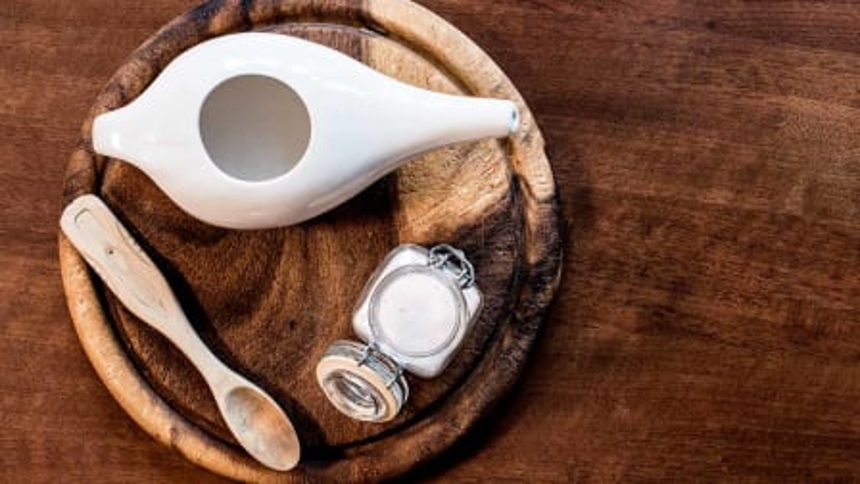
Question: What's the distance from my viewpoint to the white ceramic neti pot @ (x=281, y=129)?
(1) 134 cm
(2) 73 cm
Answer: (2)

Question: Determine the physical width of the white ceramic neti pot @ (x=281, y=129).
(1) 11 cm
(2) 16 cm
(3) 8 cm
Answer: (3)

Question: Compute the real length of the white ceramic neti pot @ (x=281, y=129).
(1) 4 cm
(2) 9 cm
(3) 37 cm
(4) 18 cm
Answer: (4)

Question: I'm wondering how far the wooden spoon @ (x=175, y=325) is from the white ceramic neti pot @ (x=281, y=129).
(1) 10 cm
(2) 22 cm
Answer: (1)

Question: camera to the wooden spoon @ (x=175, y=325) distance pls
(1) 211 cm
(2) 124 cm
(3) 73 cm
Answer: (3)

